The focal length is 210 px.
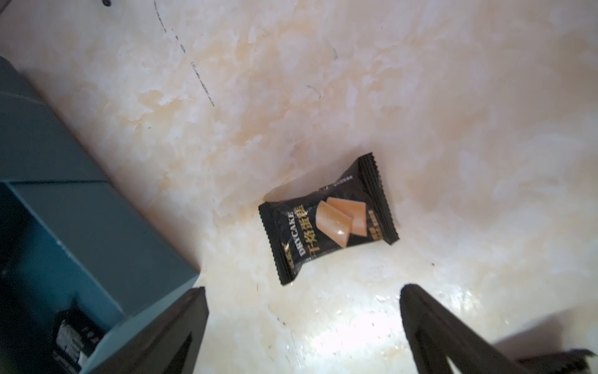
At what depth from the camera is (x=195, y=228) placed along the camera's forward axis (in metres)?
0.18

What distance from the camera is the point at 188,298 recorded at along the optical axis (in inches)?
3.33

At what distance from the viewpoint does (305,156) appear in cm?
15.5

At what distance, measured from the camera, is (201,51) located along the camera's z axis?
0.584 feet

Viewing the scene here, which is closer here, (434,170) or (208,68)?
(434,170)

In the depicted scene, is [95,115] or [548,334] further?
[95,115]

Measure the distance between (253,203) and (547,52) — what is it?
0.662 feet

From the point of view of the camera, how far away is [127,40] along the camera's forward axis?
0.655 feet

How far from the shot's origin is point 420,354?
82 mm

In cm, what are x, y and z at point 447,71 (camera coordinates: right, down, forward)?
(9.2, -6.6, 13.1)

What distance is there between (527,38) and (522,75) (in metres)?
0.02

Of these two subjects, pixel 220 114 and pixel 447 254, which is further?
pixel 220 114

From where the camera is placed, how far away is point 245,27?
0.547 ft

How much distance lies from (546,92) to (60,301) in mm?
441

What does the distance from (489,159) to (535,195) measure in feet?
0.10

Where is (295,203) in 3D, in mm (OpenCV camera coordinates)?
(-3, 12, 141)

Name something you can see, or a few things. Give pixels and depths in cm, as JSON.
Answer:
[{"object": "black cookie", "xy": [326, 220], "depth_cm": 13.1}]

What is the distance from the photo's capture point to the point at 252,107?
0.17 metres
